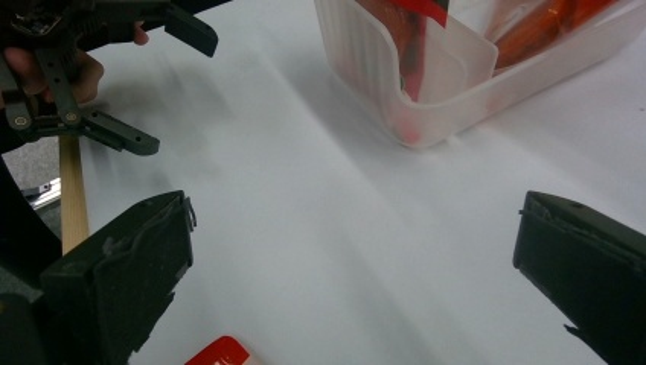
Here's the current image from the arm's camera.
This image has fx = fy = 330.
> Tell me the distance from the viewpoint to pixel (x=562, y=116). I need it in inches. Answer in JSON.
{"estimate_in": 9.1}
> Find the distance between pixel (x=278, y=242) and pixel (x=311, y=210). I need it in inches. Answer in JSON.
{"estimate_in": 1.2}
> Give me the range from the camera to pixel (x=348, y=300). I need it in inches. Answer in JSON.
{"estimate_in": 7.1}
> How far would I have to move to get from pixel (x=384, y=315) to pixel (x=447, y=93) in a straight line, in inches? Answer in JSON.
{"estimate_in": 5.2}
